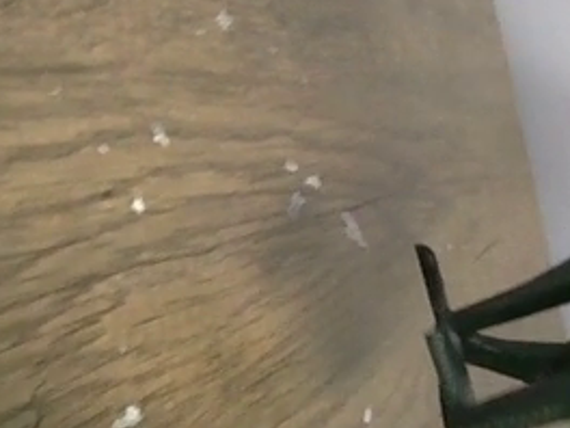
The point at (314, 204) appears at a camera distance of 31 centimetres.
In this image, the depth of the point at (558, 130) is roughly 73 centimetres.
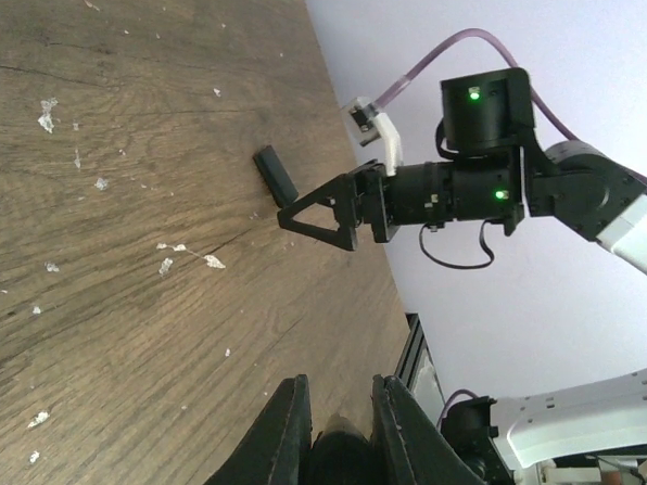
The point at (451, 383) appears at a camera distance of 84 centimetres.
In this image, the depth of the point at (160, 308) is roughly 28 centimetres.
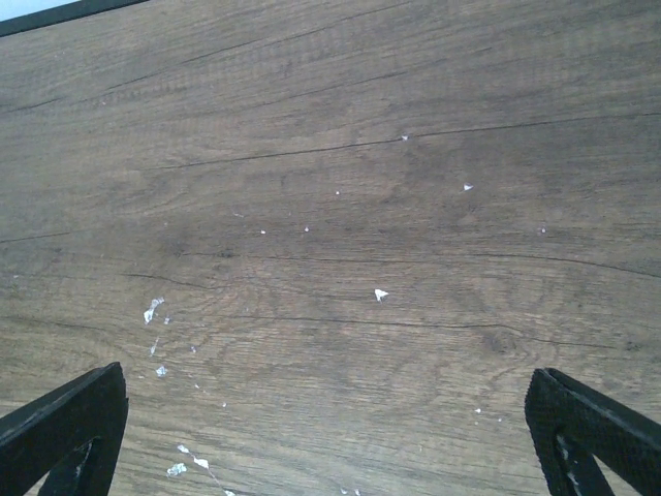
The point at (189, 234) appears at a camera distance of 31 centimetres.
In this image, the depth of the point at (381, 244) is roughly 26 centimetres.
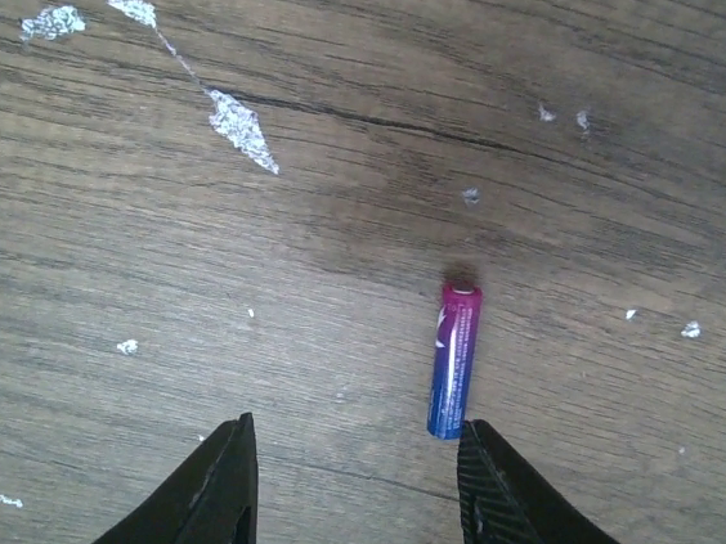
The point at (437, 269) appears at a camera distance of 13 centimetres.
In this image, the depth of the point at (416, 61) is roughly 12 centimetres.
